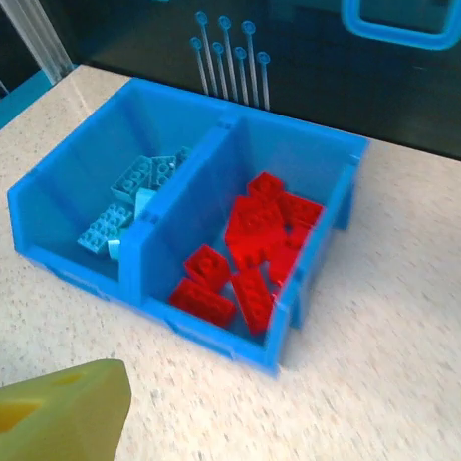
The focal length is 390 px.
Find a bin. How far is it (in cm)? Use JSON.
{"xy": [269, 354], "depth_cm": 32.5}
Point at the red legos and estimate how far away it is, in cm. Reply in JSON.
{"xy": [254, 252], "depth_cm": 42.2}
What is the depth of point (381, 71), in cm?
48.5
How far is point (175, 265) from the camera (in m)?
0.407
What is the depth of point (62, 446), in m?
0.068
